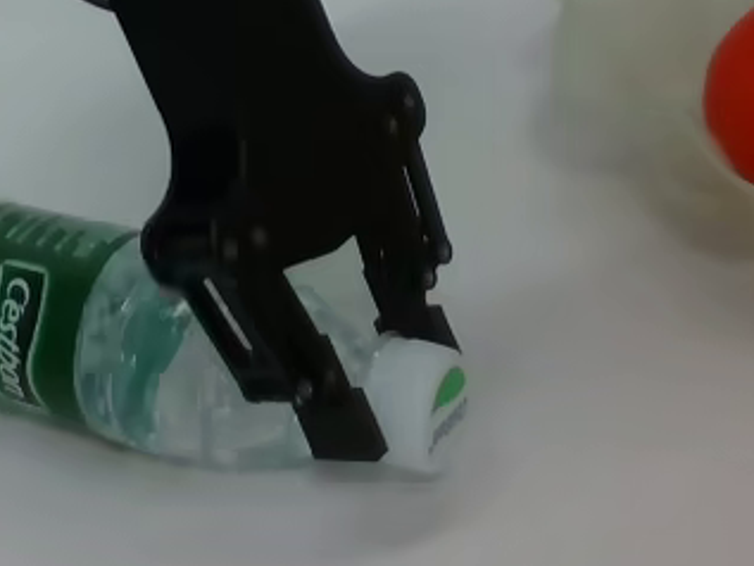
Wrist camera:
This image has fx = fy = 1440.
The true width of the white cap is 2.4 centimetres.
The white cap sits 36.5 centimetres from the camera.
